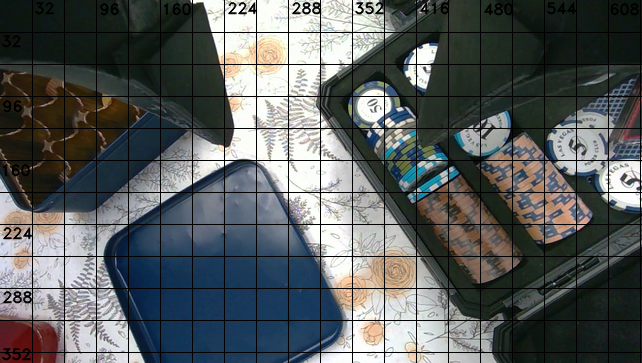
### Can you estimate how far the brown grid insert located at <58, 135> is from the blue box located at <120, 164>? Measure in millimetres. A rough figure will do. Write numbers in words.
Seventy-six millimetres

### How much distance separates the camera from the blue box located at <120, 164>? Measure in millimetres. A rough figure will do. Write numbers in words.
Three hundred millimetres

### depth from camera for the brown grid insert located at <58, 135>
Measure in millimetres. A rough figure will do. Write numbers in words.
Three hundred thirteen millimetres

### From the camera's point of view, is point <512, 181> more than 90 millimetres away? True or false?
True

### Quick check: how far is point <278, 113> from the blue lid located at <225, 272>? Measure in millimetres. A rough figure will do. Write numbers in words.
One hundred fifty-nine millimetres

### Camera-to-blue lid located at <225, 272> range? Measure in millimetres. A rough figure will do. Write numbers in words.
Three hundred eight millimetres

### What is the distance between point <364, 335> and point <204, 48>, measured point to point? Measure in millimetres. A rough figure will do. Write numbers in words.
Two hundred sixty-one millimetres

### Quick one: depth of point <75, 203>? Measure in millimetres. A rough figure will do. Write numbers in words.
Three hundred two millimetres

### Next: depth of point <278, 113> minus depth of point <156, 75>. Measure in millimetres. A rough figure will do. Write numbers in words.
Two hundred thirty-three millimetres

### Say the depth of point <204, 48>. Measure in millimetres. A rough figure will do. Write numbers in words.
One hundred fourteen millimetres

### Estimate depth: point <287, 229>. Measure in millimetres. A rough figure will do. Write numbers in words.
Three hundred two millimetres

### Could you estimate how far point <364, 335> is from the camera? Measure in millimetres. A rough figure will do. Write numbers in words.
Two hundred eighty-three millimetres

